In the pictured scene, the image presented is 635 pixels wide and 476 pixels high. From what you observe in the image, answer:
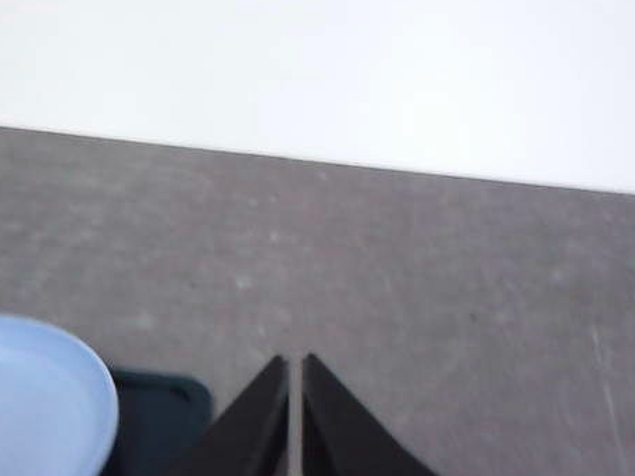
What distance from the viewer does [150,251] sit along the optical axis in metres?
0.548

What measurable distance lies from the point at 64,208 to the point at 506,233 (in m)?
0.439

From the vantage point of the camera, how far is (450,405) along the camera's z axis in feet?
1.396

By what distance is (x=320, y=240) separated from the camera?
1.960ft

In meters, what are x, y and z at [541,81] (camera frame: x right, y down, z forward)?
(0.247, -0.174, 0.705)

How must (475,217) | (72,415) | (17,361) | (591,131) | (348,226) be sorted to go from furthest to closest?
(591,131), (475,217), (348,226), (17,361), (72,415)

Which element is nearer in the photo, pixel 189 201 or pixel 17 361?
pixel 17 361

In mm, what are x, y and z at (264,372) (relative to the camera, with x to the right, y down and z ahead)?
(-9, 24, 112)

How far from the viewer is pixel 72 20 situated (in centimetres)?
69.7

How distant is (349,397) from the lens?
0.105 m

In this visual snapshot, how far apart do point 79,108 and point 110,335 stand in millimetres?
399

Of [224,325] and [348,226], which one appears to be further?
[348,226]

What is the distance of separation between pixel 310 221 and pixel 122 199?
0.190 m

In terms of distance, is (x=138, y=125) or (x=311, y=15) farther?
(x=138, y=125)

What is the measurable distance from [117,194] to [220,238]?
0.436ft

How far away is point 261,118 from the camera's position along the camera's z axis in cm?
74.2

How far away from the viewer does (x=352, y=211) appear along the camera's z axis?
0.657m

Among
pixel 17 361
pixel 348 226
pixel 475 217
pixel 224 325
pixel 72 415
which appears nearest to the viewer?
pixel 72 415

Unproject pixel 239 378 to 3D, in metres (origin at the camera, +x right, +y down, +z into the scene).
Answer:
(-0.053, 0.095, 0.425)

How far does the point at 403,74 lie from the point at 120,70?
32.7 centimetres

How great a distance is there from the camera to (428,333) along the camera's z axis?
490 mm

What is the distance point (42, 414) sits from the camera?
36.7 centimetres

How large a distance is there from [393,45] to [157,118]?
0.291m
